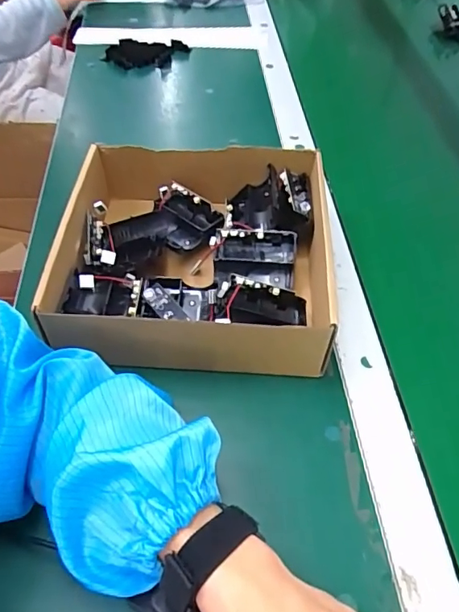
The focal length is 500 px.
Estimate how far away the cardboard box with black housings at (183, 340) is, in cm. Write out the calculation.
Edge pixels: (33, 298), (337, 298)
True size ≈ 29.2 cm
Apparent size = 337 - 33 = 304 px
Depth = focal length * true size / apparent size = 500 * 29.2 / 304 = 48.0 cm
